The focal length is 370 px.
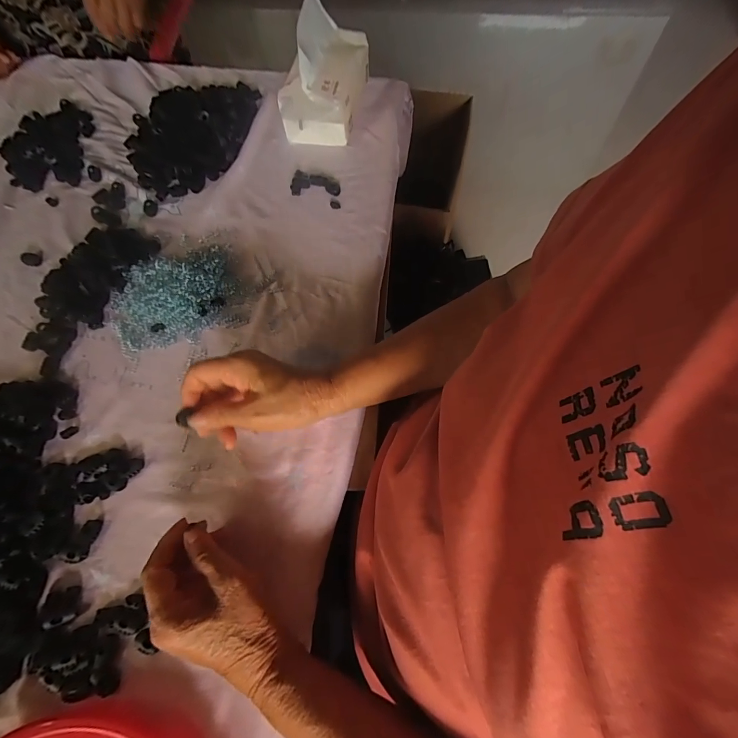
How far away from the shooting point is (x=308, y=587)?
33.3 centimetres

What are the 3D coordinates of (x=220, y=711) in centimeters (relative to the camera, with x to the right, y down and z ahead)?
(-12.0, 27.8, 30.6)

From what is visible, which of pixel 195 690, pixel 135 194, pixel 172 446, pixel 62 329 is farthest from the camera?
pixel 135 194

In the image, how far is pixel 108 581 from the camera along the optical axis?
0.35 m

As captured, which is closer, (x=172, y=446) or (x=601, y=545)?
(x=601, y=545)

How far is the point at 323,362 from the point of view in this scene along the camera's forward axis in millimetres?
422

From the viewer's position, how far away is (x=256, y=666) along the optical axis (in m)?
0.27

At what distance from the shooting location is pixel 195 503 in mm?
366

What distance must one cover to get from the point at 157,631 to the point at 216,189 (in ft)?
1.62

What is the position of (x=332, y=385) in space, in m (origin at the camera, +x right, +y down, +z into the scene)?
(-0.031, 0.015, 0.327)

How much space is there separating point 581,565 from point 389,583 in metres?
0.16

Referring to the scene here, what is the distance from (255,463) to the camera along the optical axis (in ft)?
1.24

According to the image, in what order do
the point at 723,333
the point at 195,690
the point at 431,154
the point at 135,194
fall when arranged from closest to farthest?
the point at 723,333, the point at 195,690, the point at 135,194, the point at 431,154

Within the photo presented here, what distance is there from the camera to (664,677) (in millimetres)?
130

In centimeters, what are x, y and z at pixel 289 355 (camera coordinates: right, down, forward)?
(-8.9, -1.5, 42.0)

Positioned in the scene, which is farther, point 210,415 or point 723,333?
point 210,415

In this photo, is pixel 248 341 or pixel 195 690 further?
pixel 248 341

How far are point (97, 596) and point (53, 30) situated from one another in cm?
85.8

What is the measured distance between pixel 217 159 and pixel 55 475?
433mm

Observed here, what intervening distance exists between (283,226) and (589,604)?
1.576 ft

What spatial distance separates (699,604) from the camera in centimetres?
12.4

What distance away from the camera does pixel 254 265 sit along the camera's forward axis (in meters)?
0.46

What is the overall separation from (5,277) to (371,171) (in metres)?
0.49
